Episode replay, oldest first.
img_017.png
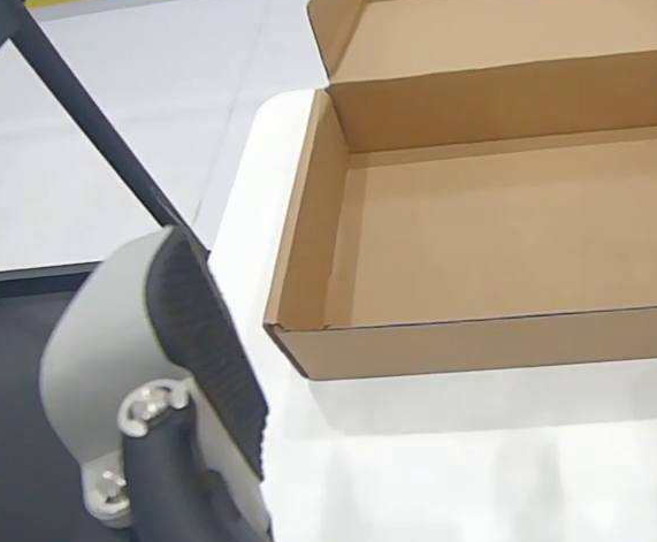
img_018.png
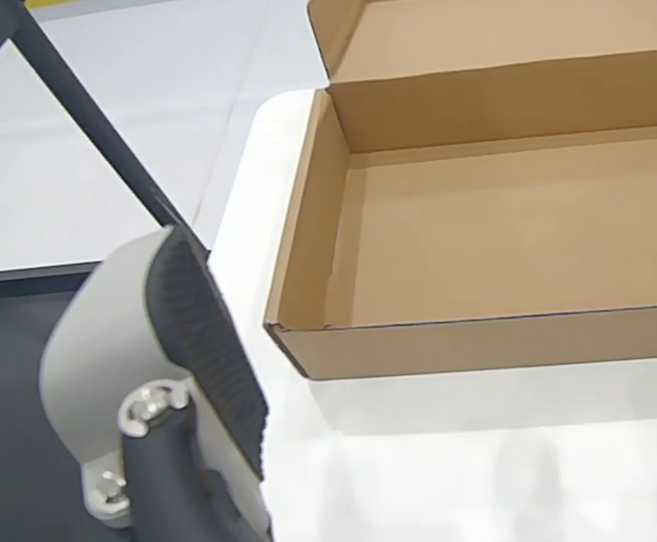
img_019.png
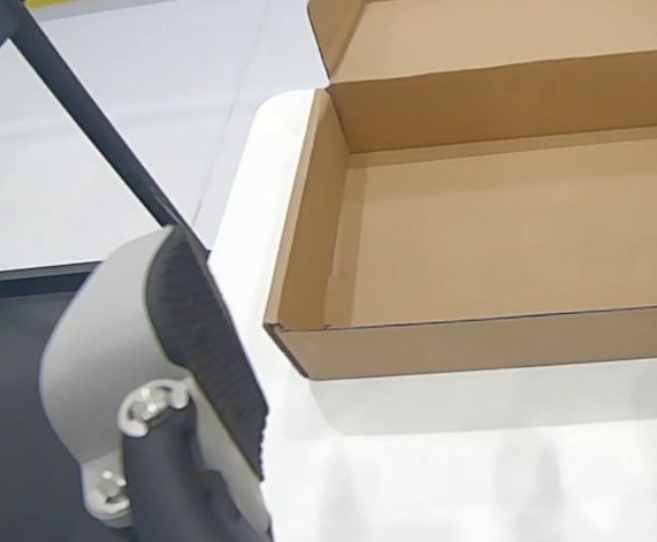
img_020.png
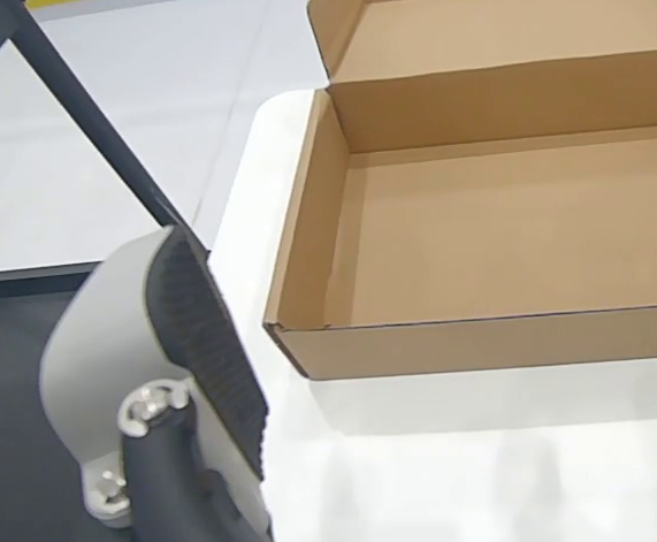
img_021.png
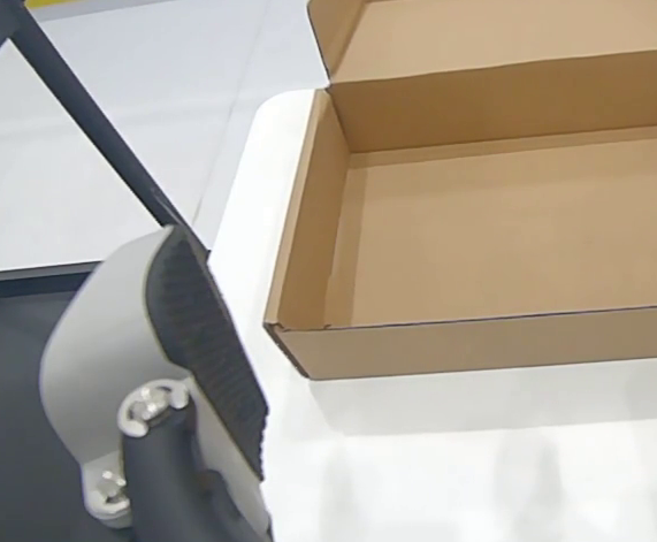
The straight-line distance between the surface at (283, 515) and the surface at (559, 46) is 15.5 inches.
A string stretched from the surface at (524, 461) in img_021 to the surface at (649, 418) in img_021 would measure 2.9 inches.
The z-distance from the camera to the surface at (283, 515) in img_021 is 12.2 inches.
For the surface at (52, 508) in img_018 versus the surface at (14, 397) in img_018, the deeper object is the surface at (14, 397) in img_018.
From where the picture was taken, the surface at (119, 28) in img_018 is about 75.3 inches away.
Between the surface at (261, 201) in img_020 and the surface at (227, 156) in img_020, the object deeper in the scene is the surface at (227, 156) in img_020.
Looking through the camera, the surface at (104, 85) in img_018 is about 67.3 inches away.
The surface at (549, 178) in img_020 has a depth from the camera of 15.5 inches.
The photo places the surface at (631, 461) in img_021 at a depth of 10.6 inches.
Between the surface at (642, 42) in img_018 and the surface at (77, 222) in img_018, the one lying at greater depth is the surface at (77, 222) in img_018.
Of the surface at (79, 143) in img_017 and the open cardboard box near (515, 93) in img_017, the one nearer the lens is the open cardboard box near (515, 93) in img_017.
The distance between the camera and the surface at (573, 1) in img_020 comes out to 18.7 inches.
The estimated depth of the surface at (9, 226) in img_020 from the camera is 55.1 inches.
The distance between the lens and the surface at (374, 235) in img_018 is 15.9 inches.
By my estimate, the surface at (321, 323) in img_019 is 14.6 inches from the camera.
